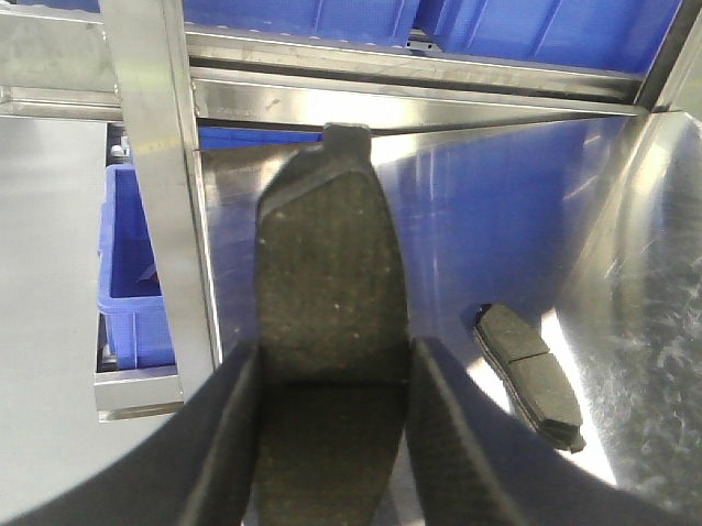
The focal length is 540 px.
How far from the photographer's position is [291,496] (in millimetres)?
120

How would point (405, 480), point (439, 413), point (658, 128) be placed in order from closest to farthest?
point (439, 413) → point (405, 480) → point (658, 128)

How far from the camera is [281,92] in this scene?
1.735 feet

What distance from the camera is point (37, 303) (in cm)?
139.5

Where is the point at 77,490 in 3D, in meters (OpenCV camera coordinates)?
(-0.032, 0.027, 0.065)

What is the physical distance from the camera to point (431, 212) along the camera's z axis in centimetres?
49.6

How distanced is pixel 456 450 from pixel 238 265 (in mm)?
358

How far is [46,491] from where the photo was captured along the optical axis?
1045mm

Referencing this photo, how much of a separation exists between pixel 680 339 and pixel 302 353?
1.280ft

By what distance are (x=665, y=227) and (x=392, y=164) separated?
0.26 meters

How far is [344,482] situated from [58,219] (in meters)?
1.79

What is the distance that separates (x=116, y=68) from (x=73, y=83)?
3.00 inches

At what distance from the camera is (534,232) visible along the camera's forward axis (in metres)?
0.49

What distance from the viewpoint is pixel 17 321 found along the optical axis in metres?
1.34

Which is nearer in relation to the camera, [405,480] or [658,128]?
[405,480]

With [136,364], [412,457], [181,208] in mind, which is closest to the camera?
[412,457]

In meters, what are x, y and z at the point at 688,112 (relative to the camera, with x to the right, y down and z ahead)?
(0.473, -0.212, 0.771)

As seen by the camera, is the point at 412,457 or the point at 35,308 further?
the point at 35,308

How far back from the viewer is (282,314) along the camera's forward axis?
11.0 cm

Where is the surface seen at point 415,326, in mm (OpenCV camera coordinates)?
(46, 45, 391)

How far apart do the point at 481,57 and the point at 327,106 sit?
21.6 centimetres

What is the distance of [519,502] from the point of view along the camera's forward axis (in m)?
0.06
